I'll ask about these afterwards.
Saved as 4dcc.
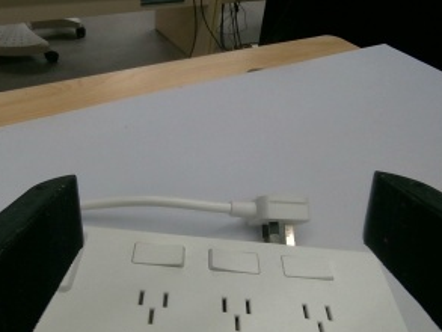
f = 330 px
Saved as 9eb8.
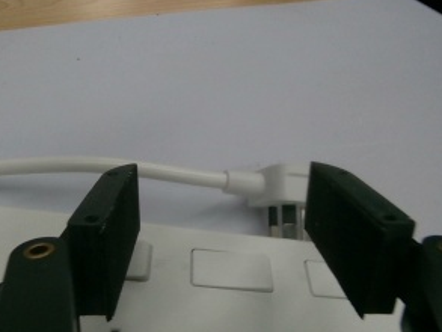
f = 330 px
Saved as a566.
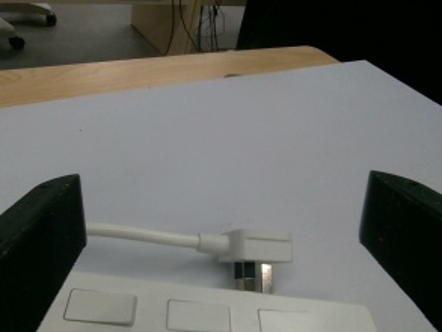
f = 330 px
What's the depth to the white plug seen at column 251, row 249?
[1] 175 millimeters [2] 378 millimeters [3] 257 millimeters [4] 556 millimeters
[1]
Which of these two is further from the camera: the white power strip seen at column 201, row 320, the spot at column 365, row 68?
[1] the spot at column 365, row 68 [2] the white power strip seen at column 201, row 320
[1]
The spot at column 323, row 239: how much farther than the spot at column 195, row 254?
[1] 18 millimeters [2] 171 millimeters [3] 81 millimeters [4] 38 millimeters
[4]
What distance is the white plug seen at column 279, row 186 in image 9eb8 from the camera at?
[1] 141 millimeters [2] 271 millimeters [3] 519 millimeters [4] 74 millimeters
[1]
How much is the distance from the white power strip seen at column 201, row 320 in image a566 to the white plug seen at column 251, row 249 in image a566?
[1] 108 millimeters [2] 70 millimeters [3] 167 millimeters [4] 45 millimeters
[4]
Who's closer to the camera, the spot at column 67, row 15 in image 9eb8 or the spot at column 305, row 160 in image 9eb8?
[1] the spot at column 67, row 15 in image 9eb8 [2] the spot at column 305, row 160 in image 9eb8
[2]
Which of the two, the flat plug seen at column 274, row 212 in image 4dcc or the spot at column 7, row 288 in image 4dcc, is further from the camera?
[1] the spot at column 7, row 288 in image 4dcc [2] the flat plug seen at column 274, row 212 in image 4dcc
[2]
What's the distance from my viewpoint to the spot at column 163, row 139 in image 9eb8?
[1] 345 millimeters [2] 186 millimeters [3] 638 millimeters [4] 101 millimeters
[2]
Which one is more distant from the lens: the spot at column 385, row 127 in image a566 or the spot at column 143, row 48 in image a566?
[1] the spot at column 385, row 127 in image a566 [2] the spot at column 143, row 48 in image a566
[2]
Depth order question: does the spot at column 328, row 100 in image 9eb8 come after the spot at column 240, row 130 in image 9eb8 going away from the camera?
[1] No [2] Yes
[2]
